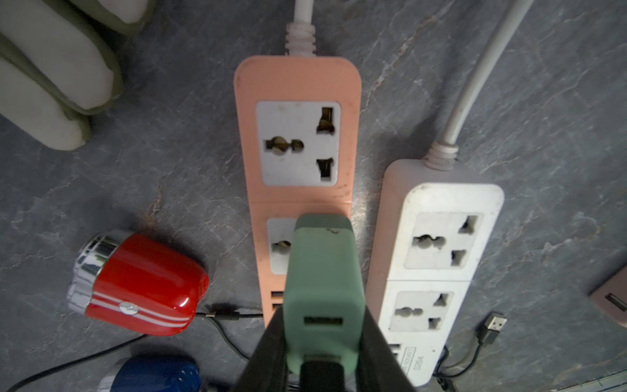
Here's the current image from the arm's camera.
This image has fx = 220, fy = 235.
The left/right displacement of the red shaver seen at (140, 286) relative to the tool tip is 10 cm left.
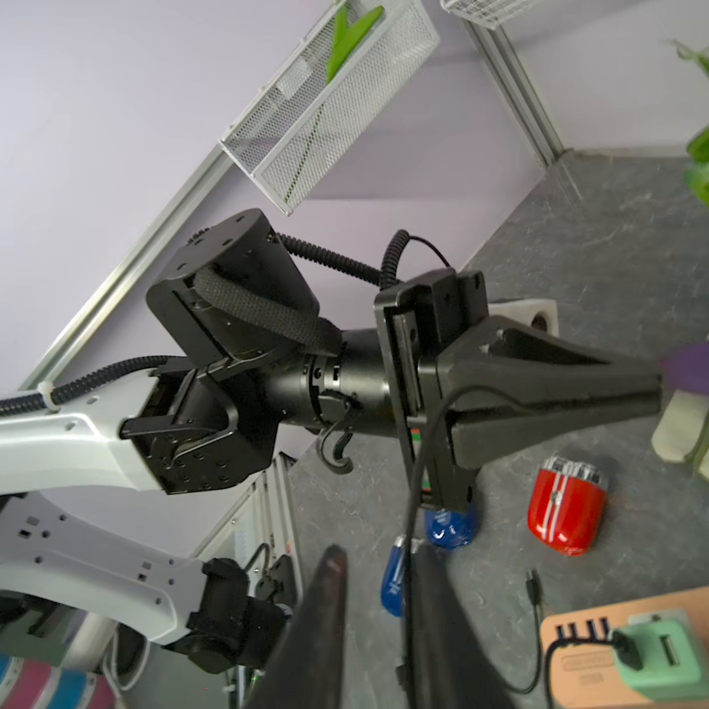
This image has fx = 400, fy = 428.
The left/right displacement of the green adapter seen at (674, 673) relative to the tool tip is 15 cm right.
